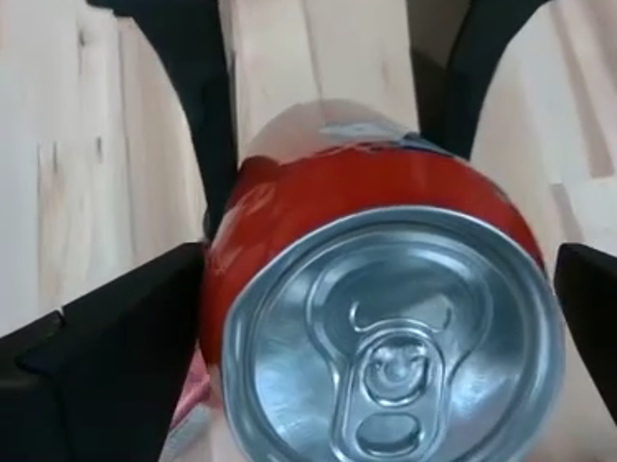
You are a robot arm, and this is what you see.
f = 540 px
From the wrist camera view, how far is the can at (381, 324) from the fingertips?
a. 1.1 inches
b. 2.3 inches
a
